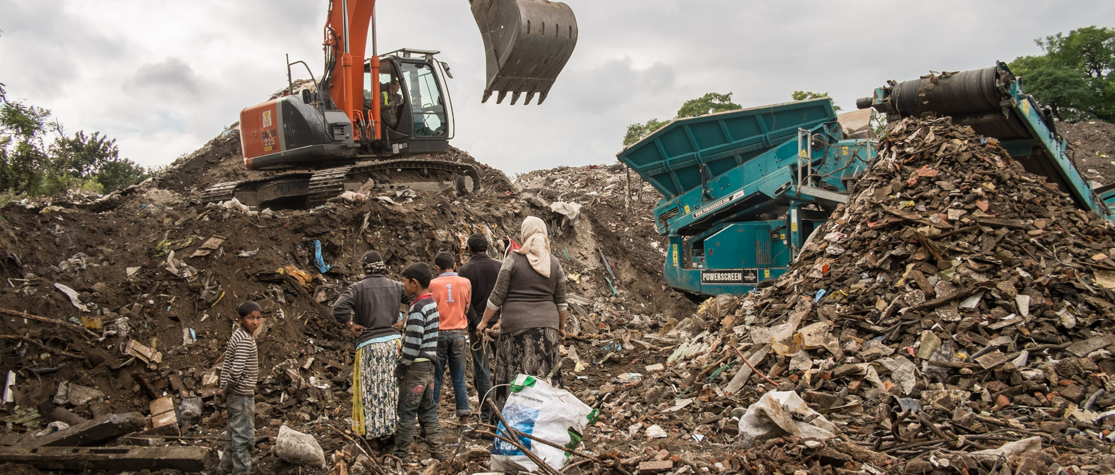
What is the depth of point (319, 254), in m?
7.219
